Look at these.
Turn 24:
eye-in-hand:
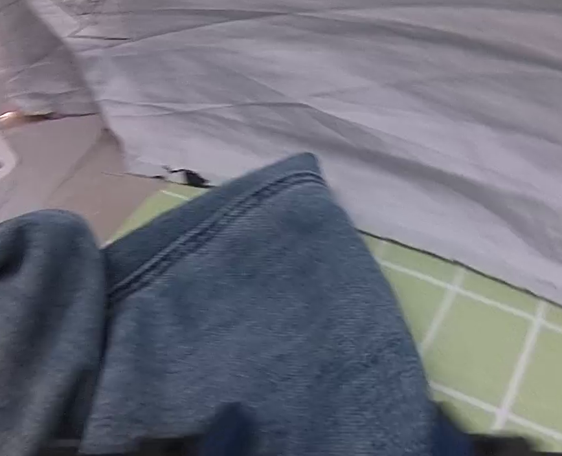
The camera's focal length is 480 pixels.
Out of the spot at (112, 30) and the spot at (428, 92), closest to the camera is the spot at (428, 92).
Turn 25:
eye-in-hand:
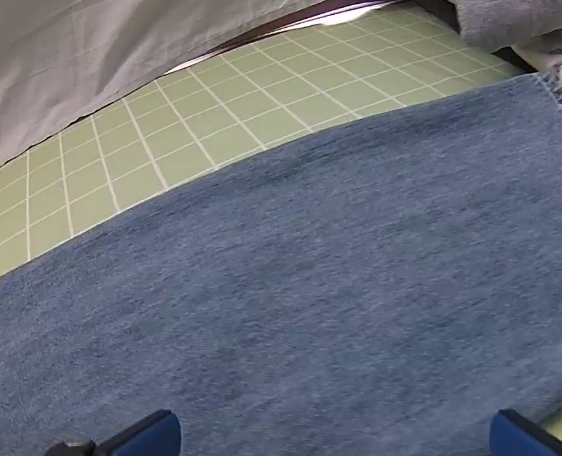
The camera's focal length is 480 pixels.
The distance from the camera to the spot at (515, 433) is 95 millimetres.
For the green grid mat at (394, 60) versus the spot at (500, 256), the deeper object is the green grid mat at (394, 60).
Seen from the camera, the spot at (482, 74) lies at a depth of 364 millimetres.
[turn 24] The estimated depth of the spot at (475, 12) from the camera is 187 millimetres.
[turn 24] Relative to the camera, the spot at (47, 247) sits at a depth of 184 millimetres.
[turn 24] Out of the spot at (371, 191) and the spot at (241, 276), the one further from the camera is the spot at (371, 191).
